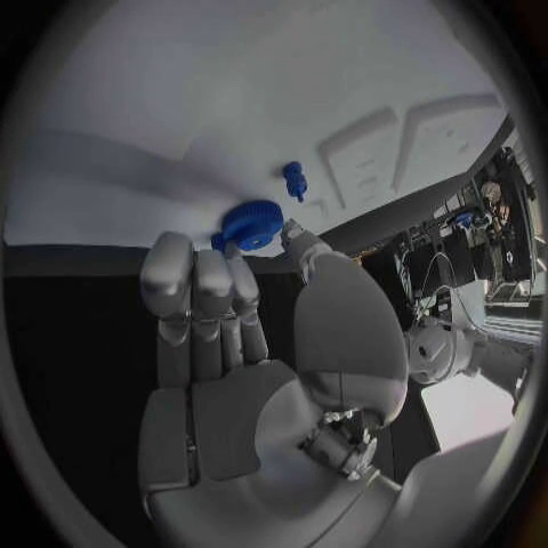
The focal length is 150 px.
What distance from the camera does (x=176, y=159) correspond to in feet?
0.206

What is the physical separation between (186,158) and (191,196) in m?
0.030

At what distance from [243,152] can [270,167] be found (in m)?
0.022

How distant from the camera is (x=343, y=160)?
8.8cm

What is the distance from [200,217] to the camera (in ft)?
0.388

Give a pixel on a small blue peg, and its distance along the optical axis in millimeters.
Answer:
[295, 178], 90 millimeters

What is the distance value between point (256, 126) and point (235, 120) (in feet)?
0.035

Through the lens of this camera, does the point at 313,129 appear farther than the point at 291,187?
No

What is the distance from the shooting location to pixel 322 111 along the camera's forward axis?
0.187 ft

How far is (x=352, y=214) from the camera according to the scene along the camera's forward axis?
0.197m

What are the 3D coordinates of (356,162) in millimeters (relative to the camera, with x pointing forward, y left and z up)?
(91, -64, 66)

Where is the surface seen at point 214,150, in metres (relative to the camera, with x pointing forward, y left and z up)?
(0.067, 0.029, 0.052)

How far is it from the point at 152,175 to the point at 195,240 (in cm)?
9.0

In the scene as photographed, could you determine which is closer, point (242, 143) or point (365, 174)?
point (242, 143)

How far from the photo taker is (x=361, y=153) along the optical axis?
0.082m

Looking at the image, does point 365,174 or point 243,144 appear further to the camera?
point 365,174

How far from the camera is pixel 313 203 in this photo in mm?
149

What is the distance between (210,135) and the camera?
5.9 cm
